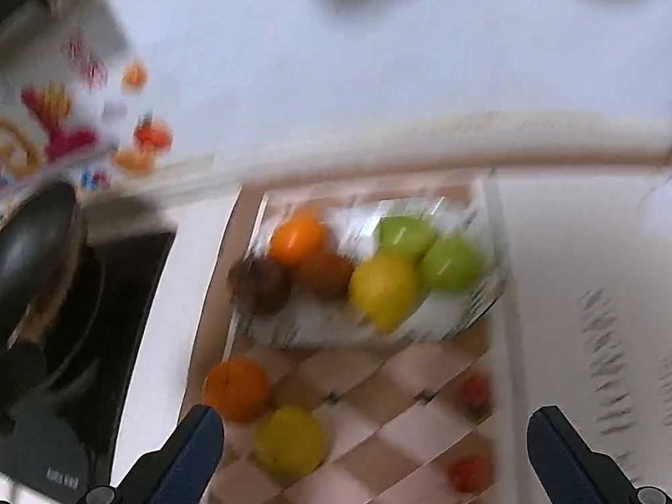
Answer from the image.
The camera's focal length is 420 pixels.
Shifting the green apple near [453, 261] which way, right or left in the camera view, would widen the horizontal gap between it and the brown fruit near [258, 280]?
right
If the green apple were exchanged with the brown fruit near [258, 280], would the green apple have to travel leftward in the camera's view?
yes
